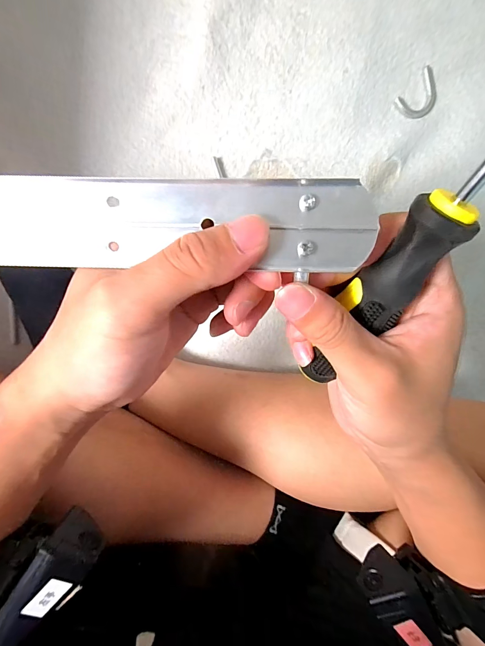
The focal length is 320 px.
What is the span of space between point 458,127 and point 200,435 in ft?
1.26

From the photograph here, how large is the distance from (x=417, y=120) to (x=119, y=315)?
36.1cm

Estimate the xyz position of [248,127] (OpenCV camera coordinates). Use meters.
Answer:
(0.006, -0.188, 0.309)

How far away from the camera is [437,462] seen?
0.517 ft

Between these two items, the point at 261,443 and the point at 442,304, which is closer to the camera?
the point at 442,304

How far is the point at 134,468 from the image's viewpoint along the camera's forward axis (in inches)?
10.18

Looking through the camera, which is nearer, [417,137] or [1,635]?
[1,635]

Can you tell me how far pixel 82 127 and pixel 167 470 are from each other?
0.32m

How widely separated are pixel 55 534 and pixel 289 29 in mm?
435

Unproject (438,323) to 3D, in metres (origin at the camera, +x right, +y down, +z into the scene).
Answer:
(0.085, 0.000, 0.140)

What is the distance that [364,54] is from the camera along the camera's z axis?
0.31 metres

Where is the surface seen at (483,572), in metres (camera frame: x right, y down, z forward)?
(0.129, 0.134, 0.173)

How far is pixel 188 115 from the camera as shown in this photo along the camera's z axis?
30.3cm

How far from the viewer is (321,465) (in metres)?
0.26

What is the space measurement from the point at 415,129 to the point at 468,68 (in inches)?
2.96

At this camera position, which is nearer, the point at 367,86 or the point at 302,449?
the point at 302,449

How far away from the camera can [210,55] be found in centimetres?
29.7

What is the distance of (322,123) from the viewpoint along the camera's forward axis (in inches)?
12.33

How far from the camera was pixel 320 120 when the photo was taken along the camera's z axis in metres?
0.31

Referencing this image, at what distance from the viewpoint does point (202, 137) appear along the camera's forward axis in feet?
1.01

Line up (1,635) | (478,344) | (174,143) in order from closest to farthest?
(1,635), (174,143), (478,344)

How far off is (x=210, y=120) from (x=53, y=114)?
5.66 inches

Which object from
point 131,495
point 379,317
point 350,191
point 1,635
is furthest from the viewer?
point 131,495
